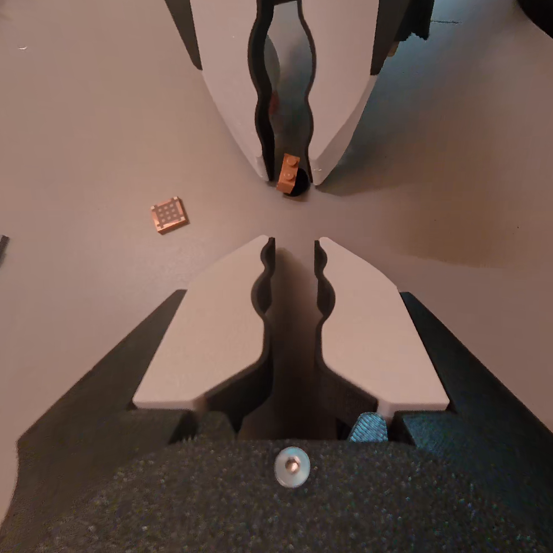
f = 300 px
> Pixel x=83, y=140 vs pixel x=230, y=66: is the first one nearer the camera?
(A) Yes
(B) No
(B) No
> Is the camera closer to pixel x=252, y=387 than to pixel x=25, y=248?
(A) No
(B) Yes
(B) Yes
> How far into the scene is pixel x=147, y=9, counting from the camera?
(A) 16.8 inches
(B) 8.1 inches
(B) 8.1 inches
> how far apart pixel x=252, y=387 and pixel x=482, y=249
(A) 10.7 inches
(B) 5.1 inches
(B) 5.1 inches
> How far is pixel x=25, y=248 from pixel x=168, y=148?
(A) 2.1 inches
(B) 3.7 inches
(B) 3.7 inches
